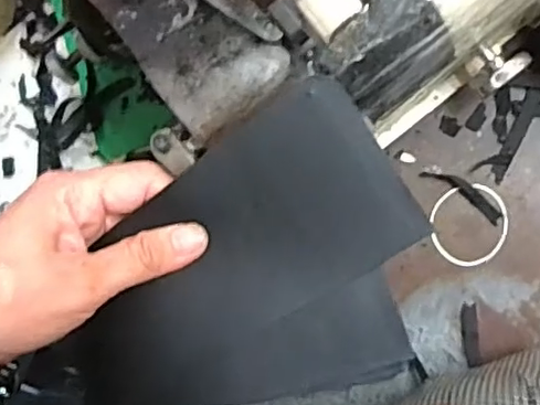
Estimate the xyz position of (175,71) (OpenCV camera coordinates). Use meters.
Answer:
(-0.045, -0.063, 0.317)

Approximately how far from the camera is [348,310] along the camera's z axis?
29.1 centimetres

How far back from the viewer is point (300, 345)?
0.29 meters

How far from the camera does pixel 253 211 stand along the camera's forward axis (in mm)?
292

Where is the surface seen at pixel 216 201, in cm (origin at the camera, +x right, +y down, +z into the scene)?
(-2.3, -0.1, 29.5)

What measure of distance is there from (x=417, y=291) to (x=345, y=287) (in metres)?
0.17

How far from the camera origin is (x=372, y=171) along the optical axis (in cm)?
28.9

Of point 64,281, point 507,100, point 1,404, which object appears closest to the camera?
point 64,281

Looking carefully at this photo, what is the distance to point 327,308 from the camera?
0.956ft

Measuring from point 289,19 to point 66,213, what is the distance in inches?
5.06

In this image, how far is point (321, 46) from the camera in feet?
1.01

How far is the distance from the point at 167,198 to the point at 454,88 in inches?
8.36

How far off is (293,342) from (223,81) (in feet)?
0.41

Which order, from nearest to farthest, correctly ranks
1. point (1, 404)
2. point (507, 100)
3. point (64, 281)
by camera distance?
point (64, 281) → point (1, 404) → point (507, 100)

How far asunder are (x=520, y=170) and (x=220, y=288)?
231 millimetres

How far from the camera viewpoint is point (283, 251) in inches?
11.51

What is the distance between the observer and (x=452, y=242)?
0.43m

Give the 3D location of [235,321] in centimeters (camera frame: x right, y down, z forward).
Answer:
(-1.5, 5.4, 30.1)

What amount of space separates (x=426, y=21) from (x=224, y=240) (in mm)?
141

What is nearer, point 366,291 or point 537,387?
point 366,291

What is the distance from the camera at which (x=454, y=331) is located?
0.44 meters

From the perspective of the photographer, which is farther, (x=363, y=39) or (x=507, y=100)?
(x=507, y=100)

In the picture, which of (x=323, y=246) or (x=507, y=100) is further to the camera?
(x=507, y=100)
